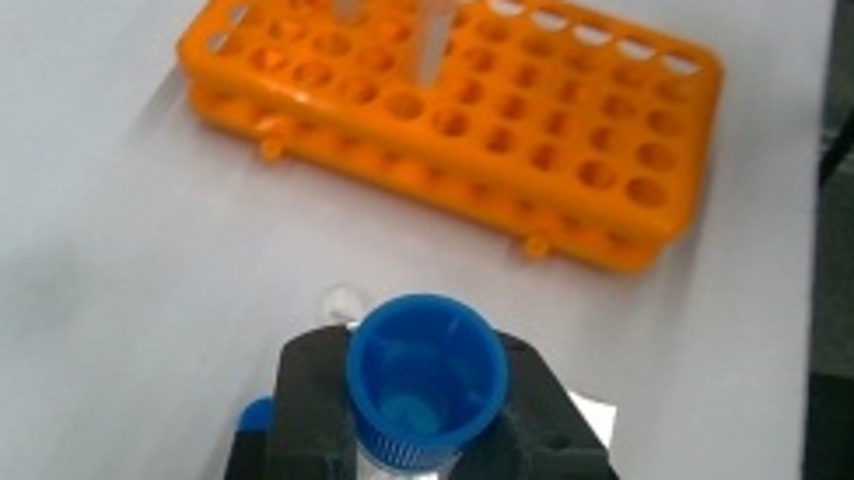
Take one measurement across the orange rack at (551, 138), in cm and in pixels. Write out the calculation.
Actual size ≈ 24.0 cm
Edges: (203, 14), (701, 179)
Apparent size = √((701 − 203)² + (179 − 14)²) = 525 px
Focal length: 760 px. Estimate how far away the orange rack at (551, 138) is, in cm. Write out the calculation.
Depth = focal length × actual size ÷ apparent size = 760 × 24.0 ÷ 525 = 34.7 cm
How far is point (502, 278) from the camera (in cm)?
35.9
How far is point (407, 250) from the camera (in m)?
0.363
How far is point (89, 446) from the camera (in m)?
0.309
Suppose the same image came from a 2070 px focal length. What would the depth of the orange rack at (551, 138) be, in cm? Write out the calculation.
Depth = focal length × actual size ÷ apparent size = 2070 × 24.0 ÷ 525 = 94.6 cm
